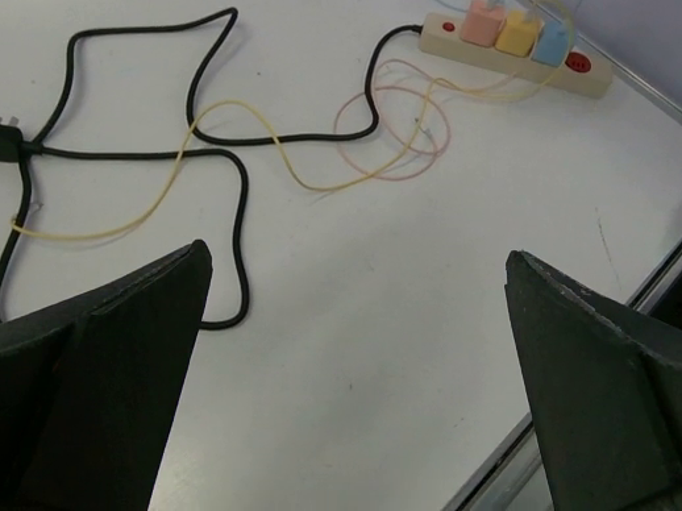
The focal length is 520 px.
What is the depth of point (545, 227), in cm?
53.7
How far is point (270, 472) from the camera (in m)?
0.370
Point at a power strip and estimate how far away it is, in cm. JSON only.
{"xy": [585, 75], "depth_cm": 64.0}
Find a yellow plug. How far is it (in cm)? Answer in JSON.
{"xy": [520, 29], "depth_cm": 60.9}
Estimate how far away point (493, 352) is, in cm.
45.0
